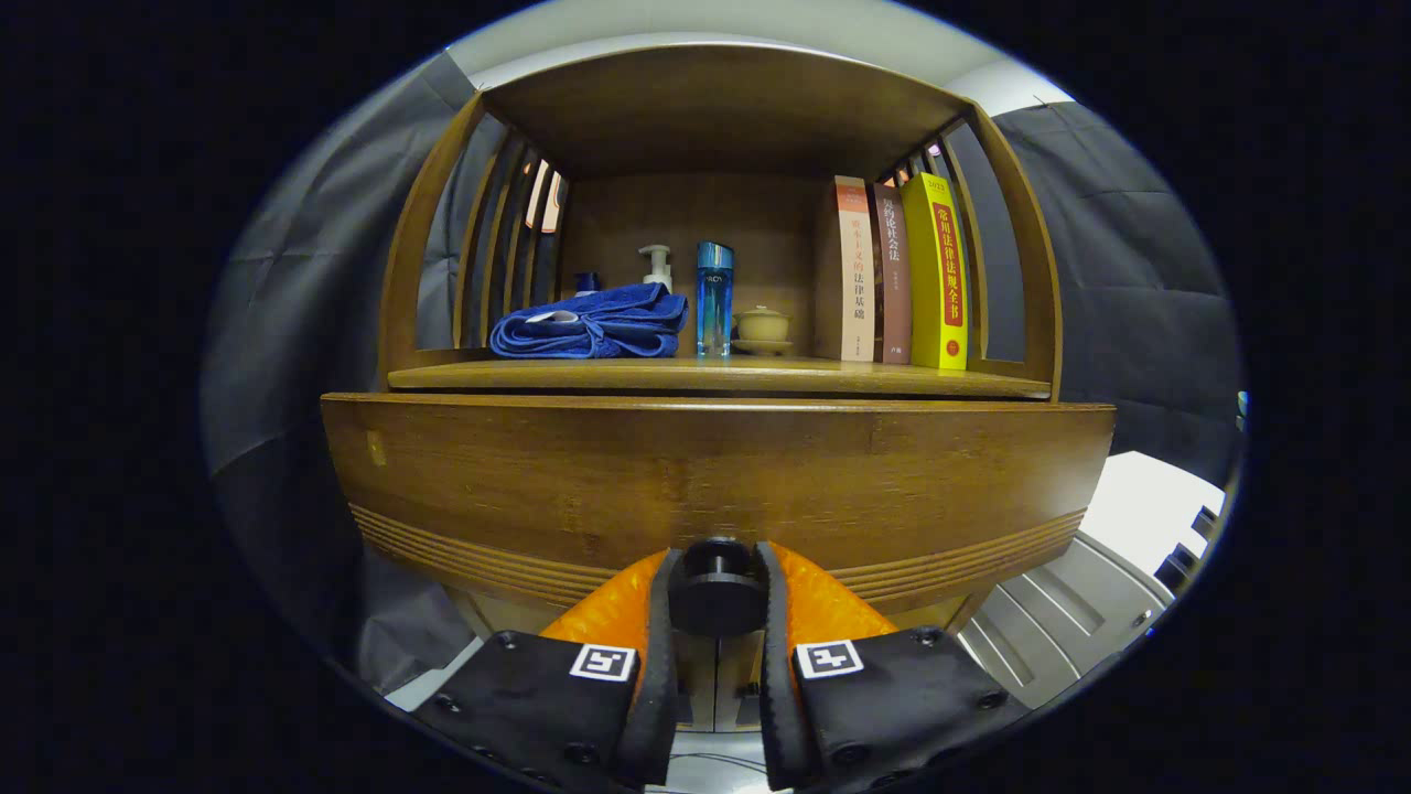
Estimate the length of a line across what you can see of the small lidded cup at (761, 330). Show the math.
True size ≈ 7.9 cm
Edges: (734, 330), (788, 330)
Size in pixels = 788 − 734 = 54 px
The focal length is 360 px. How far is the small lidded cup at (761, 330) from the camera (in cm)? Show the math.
Distance from the camera = focal length × true size ÷ size in pixels = 360 × 7.9 ÷ 54 = 52.7 cm
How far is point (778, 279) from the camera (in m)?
0.573
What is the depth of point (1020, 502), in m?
0.163
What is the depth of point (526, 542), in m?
0.162
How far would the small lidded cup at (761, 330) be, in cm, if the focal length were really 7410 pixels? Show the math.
Distance from the camera = focal length × true size ÷ size in pixels = 7410 × 7.9 ÷ 54 = 1084.1 cm
